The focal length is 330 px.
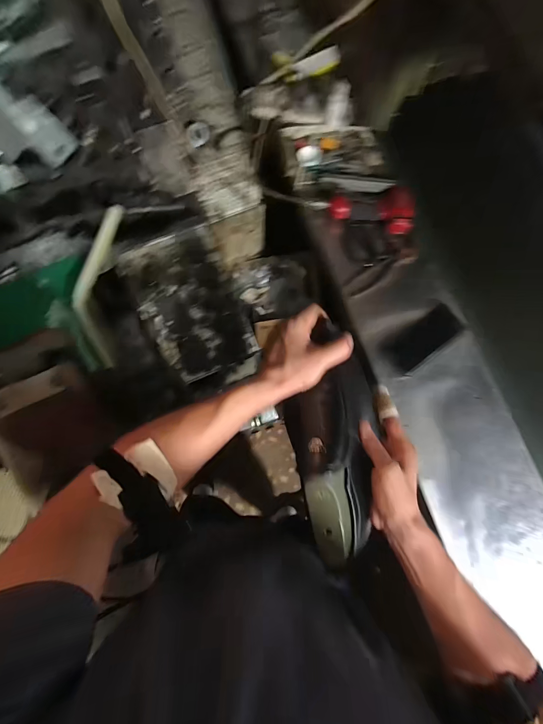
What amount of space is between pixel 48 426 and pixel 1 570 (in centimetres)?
23.2

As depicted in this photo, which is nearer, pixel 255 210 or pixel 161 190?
pixel 161 190

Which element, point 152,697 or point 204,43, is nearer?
point 152,697

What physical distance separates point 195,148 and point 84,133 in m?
0.381

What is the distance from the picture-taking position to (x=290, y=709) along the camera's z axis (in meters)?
0.213

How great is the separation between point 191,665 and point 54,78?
666 millimetres

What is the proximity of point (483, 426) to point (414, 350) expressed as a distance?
8.08 inches

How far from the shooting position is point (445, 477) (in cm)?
65.9

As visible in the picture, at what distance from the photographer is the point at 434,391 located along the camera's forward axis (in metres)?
0.692

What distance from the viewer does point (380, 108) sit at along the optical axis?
783 mm

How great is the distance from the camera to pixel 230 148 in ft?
3.027

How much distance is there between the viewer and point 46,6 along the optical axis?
356 millimetres

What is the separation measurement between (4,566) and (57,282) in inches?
20.41

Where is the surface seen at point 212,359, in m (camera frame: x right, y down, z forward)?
(-0.161, -0.008, 0.914)

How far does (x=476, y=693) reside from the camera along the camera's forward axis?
0.337m

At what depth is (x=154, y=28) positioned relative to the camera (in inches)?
29.77

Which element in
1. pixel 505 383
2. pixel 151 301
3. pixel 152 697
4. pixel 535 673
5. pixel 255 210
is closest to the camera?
pixel 152 697

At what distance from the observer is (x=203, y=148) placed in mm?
900

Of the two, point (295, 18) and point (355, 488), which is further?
point (295, 18)

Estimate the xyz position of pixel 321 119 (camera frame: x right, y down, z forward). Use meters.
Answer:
(0.118, -0.576, 0.793)

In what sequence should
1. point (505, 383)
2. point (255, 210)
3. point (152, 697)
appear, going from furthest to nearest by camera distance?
1. point (505, 383)
2. point (255, 210)
3. point (152, 697)

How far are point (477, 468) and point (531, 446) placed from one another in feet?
2.075

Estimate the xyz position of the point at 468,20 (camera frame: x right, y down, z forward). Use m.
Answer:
(0.299, -0.518, 0.507)
